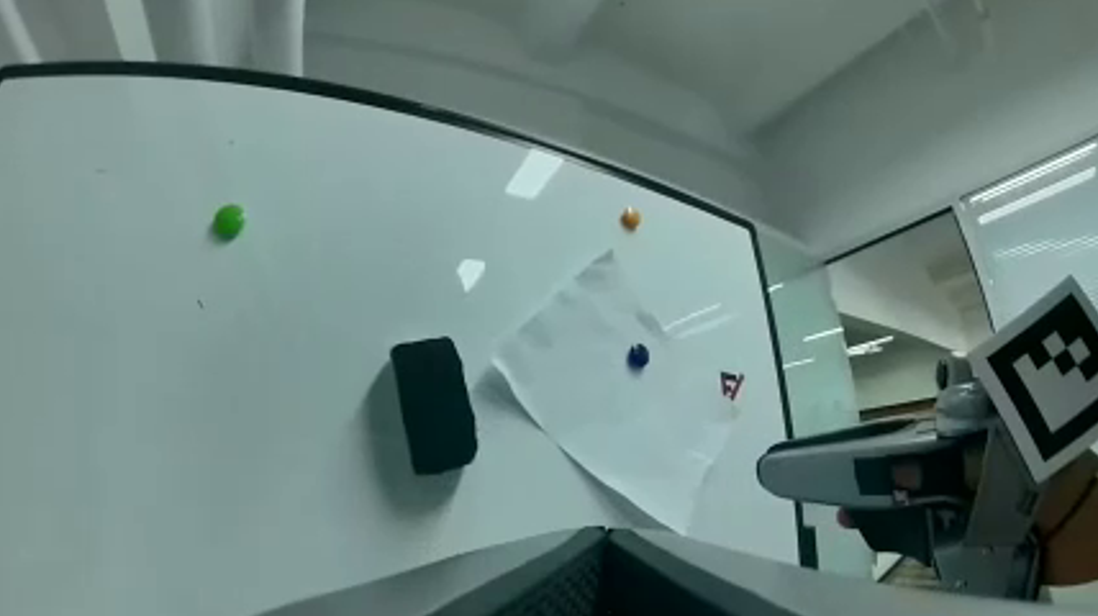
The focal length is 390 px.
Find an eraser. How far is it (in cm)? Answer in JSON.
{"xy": [432, 406], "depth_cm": 30.2}
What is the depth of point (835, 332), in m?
2.356
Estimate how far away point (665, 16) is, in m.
1.783
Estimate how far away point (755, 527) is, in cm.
52.4
